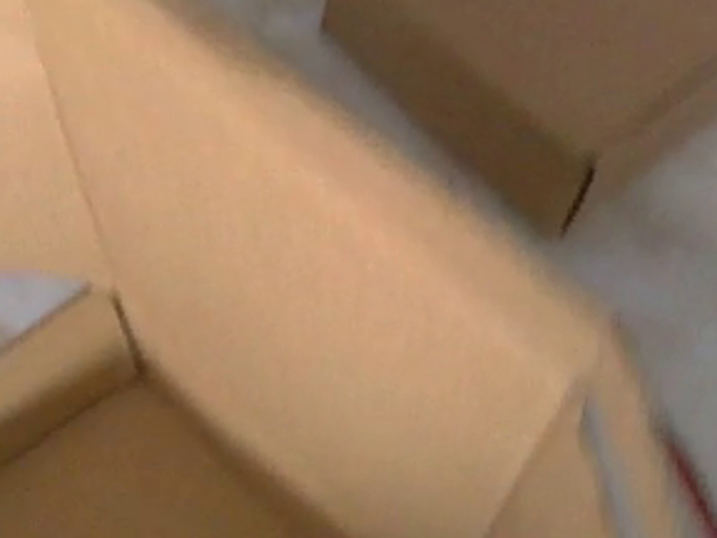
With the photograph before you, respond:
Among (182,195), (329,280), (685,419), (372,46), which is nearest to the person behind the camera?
(329,280)

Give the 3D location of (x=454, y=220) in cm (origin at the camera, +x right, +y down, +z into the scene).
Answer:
(1.5, -0.8, 15.1)

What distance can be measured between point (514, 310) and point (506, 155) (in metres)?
0.252

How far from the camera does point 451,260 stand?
15.2cm

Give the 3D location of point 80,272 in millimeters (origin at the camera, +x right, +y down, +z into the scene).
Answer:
(-85, 1, 305)

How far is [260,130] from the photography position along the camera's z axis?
0.560ft

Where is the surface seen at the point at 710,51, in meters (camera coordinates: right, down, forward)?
(0.146, -0.090, 0.395)

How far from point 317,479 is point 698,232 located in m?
0.218

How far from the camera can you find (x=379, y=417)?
21.3 centimetres

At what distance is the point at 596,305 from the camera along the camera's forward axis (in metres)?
0.390

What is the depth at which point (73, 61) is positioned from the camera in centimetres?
21.2

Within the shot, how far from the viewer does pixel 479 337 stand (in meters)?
0.158

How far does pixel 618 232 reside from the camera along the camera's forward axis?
1.340 ft

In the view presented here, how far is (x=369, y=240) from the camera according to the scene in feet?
0.541

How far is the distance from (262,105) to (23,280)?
0.238 m

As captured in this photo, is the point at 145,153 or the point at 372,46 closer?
the point at 145,153

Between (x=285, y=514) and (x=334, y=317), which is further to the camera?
(x=285, y=514)

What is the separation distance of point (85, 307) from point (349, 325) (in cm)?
14.9

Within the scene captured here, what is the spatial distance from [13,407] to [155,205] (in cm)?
12.3

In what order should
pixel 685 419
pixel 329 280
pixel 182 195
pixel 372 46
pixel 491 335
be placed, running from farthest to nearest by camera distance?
1. pixel 372 46
2. pixel 685 419
3. pixel 182 195
4. pixel 329 280
5. pixel 491 335

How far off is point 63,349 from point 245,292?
119 mm

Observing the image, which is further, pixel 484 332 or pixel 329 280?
pixel 329 280

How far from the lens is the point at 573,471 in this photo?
15.5cm
